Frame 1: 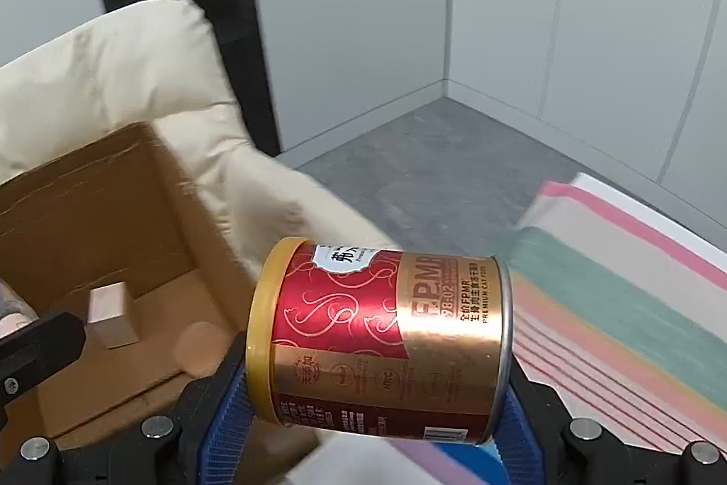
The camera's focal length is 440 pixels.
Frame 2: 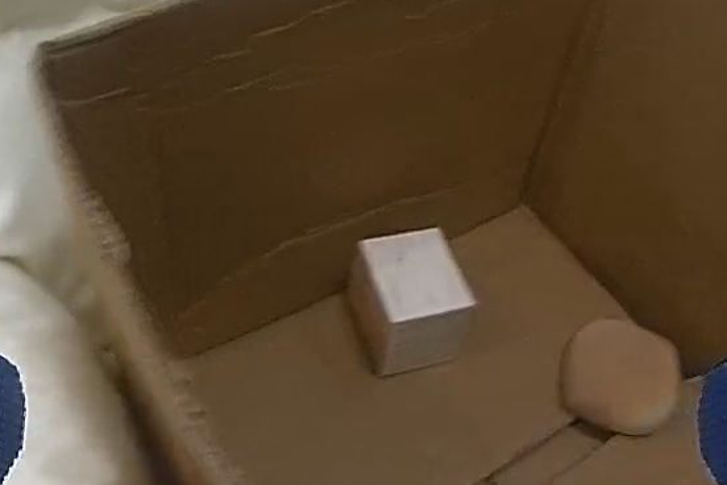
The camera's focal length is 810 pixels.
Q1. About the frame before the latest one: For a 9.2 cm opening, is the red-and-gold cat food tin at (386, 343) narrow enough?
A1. yes

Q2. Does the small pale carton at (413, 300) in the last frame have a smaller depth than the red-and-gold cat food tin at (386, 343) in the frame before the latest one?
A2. no

